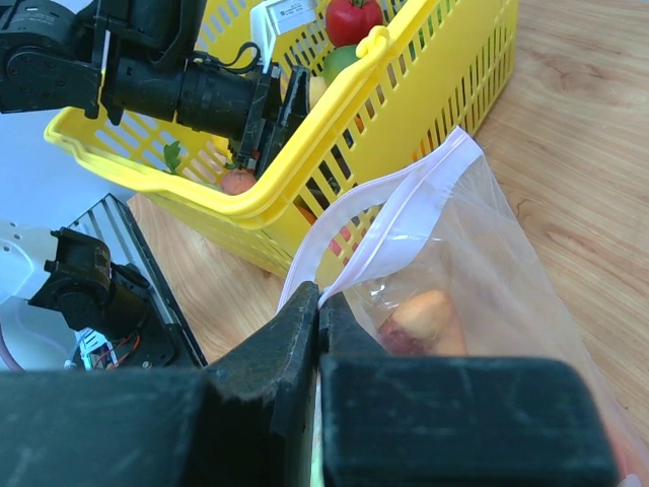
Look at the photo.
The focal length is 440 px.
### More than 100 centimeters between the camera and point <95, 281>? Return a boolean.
False

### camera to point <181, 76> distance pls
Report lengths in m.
0.327 meters

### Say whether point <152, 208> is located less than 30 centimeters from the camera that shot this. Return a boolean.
False

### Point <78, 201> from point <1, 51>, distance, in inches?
20.8 inches

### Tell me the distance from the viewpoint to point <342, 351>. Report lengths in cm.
8.8 centimeters

